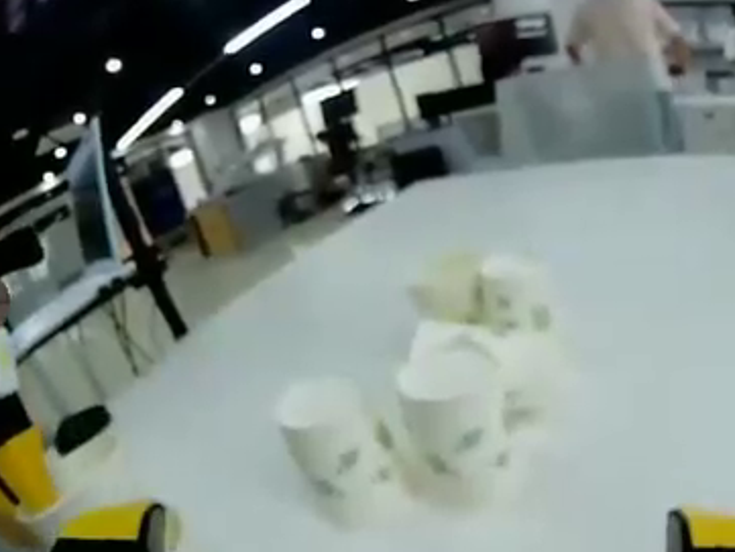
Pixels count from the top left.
the paper cup seen at (336, 438) width estimate (cm): 5
distance from camera to the paper cup seen at (336, 438) (cm): 22
